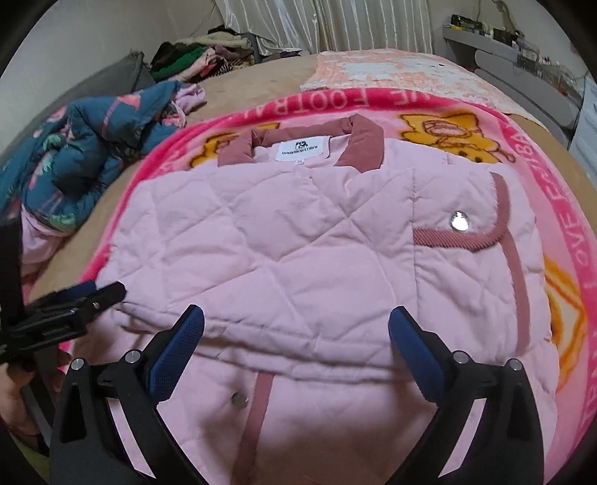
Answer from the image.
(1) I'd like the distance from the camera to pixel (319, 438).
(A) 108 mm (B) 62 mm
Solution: (A)
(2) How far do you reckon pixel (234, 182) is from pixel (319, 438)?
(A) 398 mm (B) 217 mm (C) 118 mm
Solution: (B)
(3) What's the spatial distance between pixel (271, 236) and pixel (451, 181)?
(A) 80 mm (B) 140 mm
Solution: (B)
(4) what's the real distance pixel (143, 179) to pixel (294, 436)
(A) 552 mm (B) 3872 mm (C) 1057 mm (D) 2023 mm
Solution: (A)
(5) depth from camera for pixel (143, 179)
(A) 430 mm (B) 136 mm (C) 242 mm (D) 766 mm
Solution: (A)
